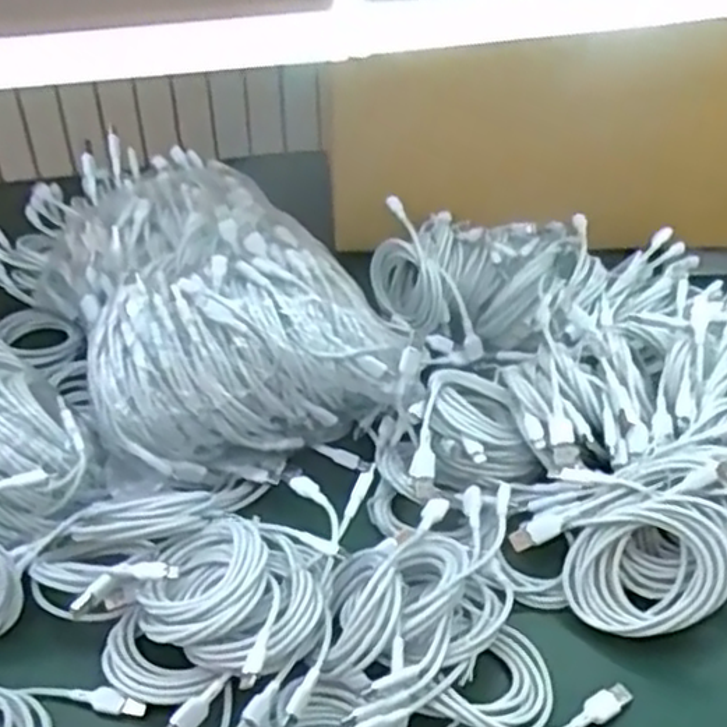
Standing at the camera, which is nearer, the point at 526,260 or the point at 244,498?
the point at 244,498

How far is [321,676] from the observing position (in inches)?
19.30

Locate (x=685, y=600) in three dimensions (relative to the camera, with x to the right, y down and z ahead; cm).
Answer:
(19.2, 14.2, 53.2)

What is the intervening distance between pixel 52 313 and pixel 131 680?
0.393 metres

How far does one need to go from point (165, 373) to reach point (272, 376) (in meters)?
0.072

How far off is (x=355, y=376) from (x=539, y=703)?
0.250 meters

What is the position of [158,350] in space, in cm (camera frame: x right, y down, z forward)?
(-13.7, -0.7, 60.3)

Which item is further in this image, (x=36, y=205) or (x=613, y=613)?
(x=36, y=205)

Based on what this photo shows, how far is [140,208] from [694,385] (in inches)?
16.65

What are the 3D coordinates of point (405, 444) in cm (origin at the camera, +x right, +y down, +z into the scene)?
(3.0, 6.1, 65.8)

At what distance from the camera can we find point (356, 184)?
0.860 meters

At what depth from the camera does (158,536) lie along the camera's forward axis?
55.9 cm

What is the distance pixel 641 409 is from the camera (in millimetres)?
611

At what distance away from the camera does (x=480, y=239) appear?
0.752m

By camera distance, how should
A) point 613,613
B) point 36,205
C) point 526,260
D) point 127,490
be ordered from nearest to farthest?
point 613,613, point 127,490, point 526,260, point 36,205

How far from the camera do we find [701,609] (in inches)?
20.76

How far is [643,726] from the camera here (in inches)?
19.56

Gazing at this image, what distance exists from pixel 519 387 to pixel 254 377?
7.08 inches

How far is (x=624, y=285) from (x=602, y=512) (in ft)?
0.764

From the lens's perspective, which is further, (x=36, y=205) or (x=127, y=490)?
(x=36, y=205)

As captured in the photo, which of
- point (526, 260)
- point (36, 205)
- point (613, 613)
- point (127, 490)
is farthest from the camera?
point (36, 205)

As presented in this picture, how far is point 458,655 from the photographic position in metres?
0.502

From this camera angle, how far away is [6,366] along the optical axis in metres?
0.614
